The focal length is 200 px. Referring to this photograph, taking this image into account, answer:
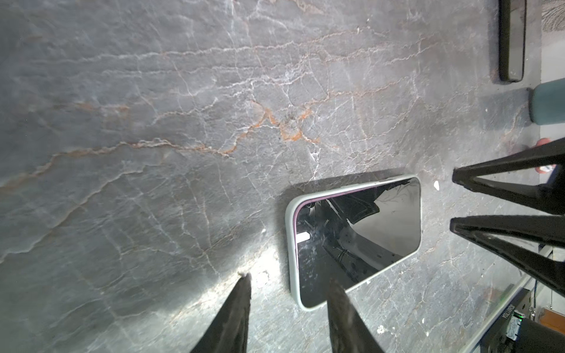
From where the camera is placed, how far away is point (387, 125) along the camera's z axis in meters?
0.18

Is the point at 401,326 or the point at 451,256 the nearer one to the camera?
the point at 401,326

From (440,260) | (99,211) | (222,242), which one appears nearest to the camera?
(99,211)

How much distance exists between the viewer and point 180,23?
0.10 metres

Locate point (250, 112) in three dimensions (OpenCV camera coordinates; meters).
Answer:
(-0.024, -0.036, 0.123)

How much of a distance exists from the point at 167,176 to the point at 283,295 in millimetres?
106

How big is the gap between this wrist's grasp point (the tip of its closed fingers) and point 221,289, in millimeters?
49

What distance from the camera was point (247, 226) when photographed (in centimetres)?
12.5

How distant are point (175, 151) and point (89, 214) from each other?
45 millimetres

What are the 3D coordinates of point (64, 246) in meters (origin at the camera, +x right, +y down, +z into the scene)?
(-0.099, 0.030, 0.086)

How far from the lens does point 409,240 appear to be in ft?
0.63

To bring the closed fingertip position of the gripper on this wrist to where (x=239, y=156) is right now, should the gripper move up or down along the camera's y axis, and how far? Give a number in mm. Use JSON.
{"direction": "up", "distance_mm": 61}

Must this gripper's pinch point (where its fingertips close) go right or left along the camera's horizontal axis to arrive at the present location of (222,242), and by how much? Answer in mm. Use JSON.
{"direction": "left", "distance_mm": 39}

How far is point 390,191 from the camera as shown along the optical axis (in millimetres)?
173

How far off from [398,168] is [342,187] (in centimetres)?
7.7

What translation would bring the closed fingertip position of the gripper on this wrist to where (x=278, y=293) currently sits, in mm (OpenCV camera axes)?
(-7, 28, 44)

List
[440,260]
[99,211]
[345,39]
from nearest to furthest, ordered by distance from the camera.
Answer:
[99,211] < [345,39] < [440,260]

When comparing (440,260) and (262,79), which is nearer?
(262,79)

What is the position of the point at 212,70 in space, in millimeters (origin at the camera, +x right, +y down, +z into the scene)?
(-44, -55, 112)

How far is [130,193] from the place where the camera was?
0.316ft

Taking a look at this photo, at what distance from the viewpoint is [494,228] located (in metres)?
0.14

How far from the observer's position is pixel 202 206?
0.11 metres

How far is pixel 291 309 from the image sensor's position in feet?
0.47

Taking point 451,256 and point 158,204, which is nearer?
point 158,204

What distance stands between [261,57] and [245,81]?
0.062 ft

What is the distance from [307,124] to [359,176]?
2.55 inches

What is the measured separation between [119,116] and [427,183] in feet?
0.88
